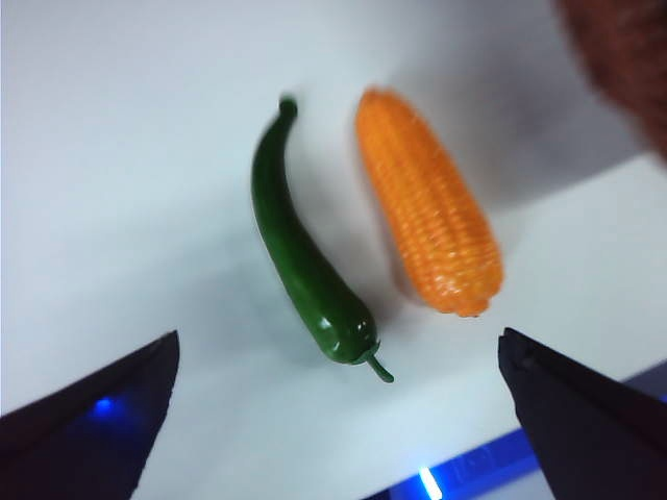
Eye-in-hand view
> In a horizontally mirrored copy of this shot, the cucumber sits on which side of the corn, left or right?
Right.
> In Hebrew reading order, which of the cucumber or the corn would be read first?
The corn.
